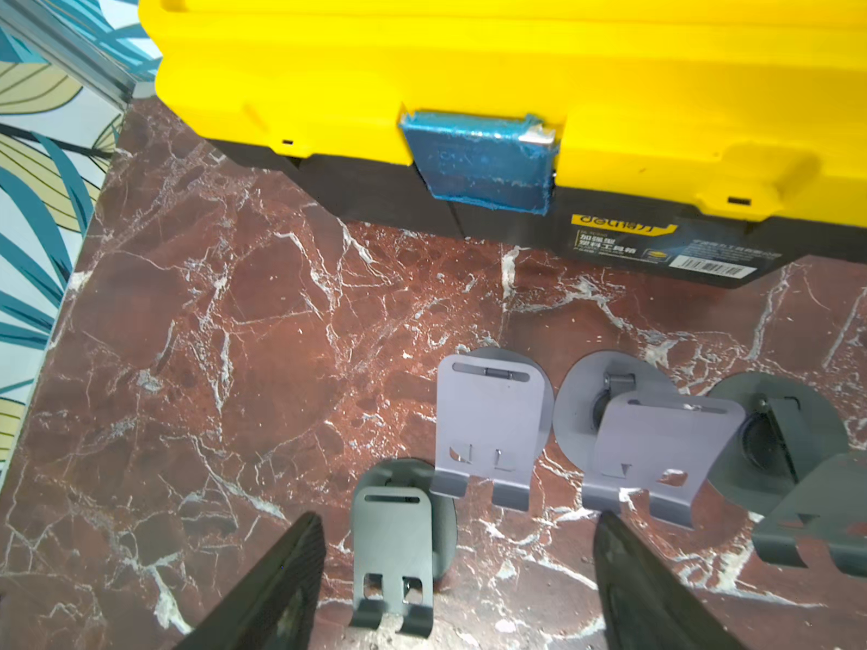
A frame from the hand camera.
The gripper should point straight at the dark stand at x=390, y=543. How far must it move in each in-plane direction? Use cm.
Answer:
left: 4.6 cm / down: 15.5 cm
The dark stand at x=390, y=543: still ahead of the fingertips after they advance 18 cm in the direction they face? Reply YES or NO.
Answer:
NO
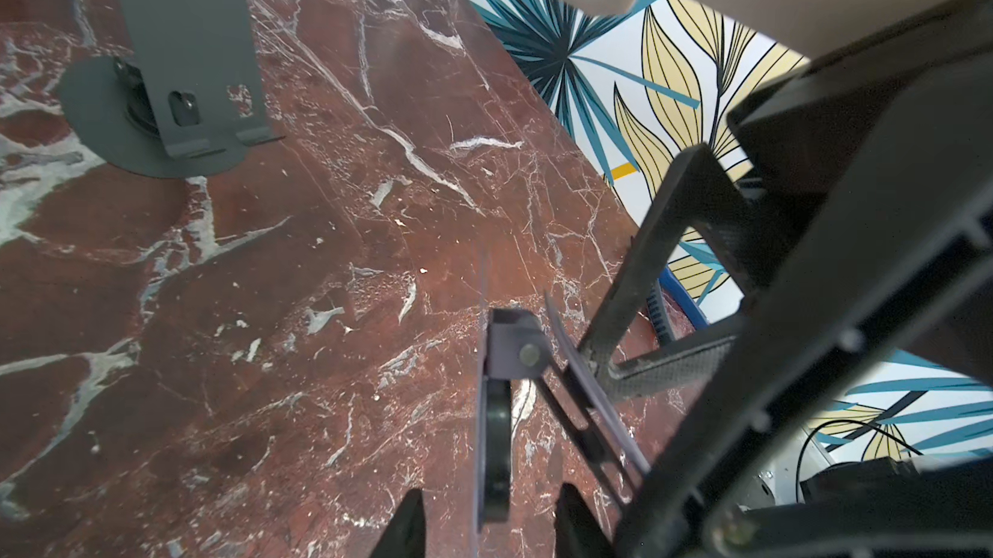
The gripper should point straight at the unfolded stand at x=176, y=68. How far must it move in each in-plane direction? Use cm.
Answer:
left: 15.0 cm / up: 8.2 cm
The unfolded stand at x=176, y=68: still ahead of the fingertips after they advance 7 cm in the direction they face? Reply YES or NO.
Answer:
YES
